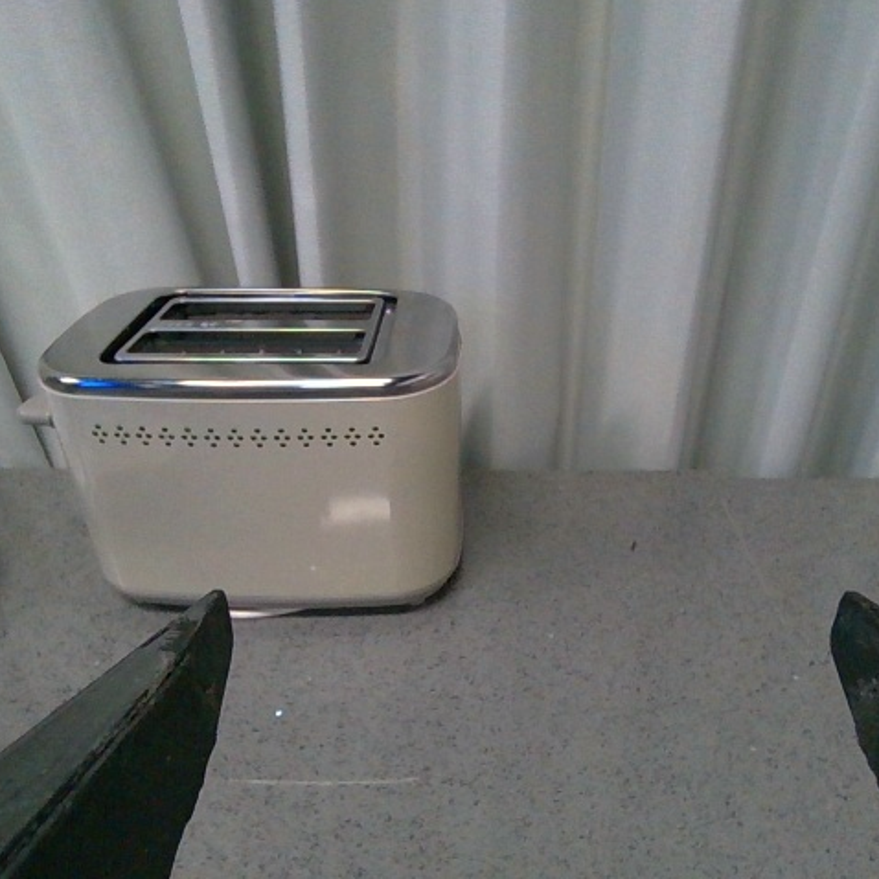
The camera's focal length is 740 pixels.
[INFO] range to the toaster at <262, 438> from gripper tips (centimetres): 34.2
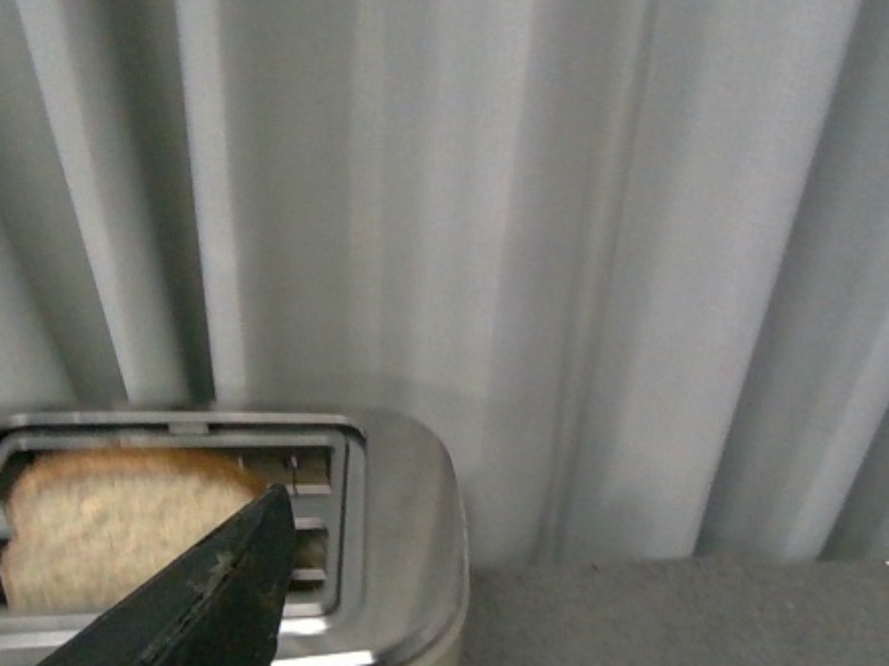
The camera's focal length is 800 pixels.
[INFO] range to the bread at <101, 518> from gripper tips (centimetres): 30.3
